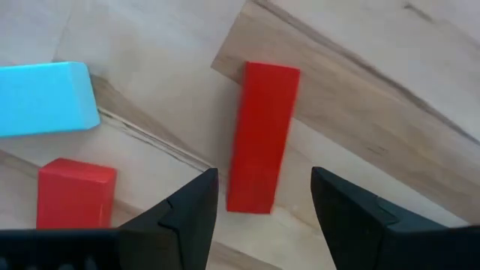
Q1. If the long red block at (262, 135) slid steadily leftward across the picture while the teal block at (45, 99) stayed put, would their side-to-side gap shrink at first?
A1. yes

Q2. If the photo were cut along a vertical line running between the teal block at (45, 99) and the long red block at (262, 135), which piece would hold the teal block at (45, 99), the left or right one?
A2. left

